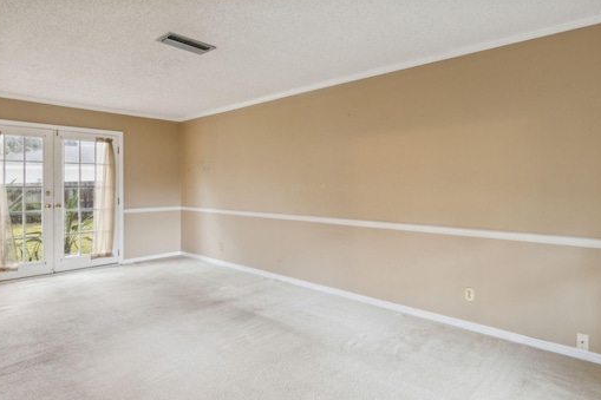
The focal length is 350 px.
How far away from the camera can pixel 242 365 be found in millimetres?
2641

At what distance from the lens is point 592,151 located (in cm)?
244

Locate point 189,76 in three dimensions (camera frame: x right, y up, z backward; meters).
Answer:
(-1.25, 1.41, -4.11)

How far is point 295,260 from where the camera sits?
471cm

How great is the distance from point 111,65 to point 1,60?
1.00 m

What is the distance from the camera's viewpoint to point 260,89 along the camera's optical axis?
4657 millimetres

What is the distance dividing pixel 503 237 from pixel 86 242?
5.94 meters

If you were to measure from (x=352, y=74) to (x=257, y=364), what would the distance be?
3141 millimetres

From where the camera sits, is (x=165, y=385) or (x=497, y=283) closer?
(x=165, y=385)

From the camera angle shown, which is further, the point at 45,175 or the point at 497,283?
the point at 45,175

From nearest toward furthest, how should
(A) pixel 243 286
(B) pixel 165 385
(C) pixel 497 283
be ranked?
(B) pixel 165 385
(C) pixel 497 283
(A) pixel 243 286

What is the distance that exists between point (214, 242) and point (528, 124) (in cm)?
495

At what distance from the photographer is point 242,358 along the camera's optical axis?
2.75 meters

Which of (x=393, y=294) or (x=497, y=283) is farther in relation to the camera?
(x=393, y=294)

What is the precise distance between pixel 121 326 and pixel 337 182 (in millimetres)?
2700

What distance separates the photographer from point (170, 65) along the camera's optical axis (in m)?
3.76

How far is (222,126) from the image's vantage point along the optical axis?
586 centimetres

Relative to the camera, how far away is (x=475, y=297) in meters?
3.04

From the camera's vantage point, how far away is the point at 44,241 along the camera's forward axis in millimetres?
5389

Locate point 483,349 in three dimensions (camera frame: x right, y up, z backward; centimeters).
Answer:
(151, -124, -270)

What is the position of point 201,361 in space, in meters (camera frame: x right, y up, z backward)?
(-0.75, -1.25, -2.71)

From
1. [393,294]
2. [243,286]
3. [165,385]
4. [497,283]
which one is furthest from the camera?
[243,286]

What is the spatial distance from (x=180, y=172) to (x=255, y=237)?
8.11 feet
